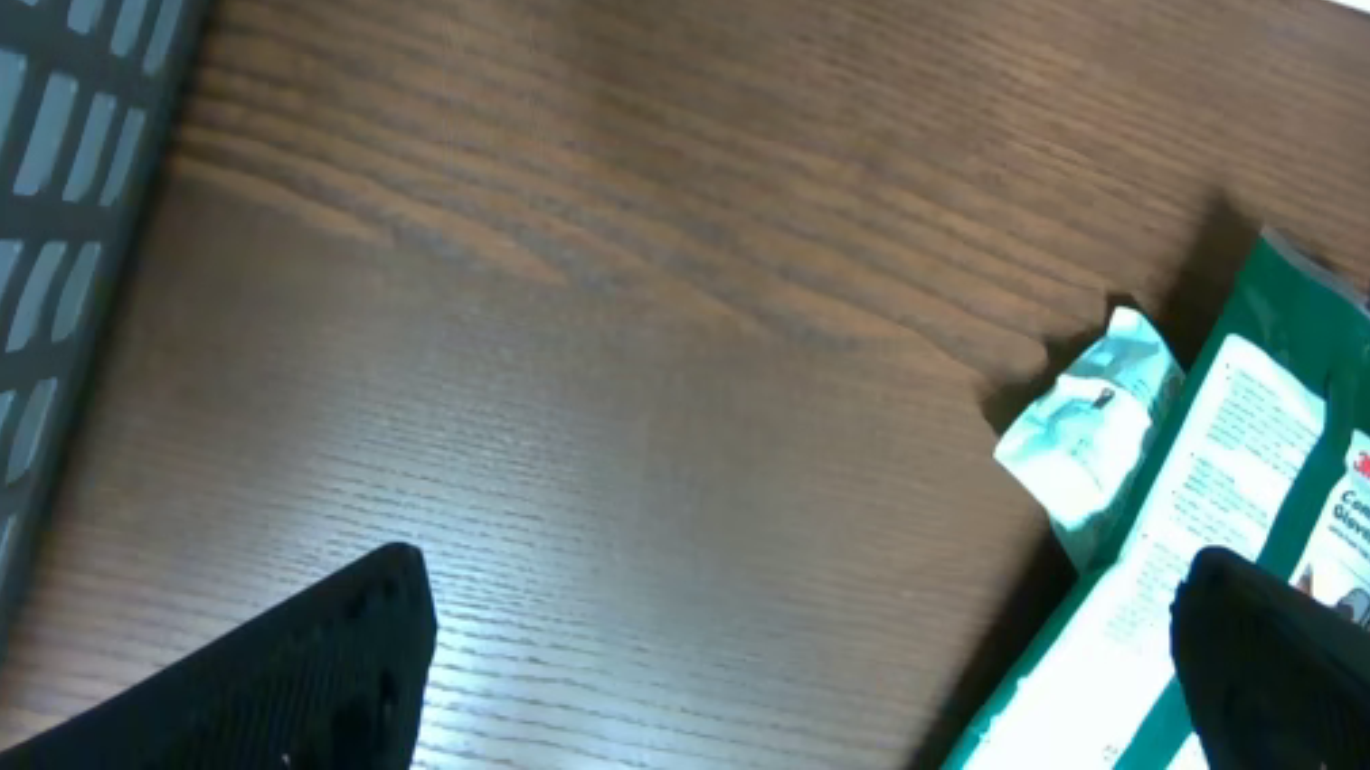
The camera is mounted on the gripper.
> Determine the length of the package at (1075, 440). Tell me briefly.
Maybe 81 millimetres.
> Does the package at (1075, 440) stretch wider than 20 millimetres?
yes
